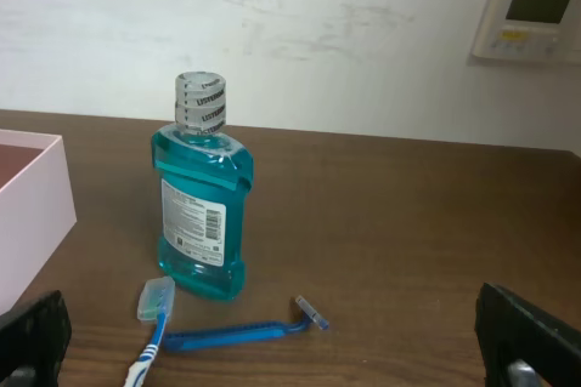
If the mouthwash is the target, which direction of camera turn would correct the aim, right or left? Left.
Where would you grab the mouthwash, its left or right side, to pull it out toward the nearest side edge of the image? Left.
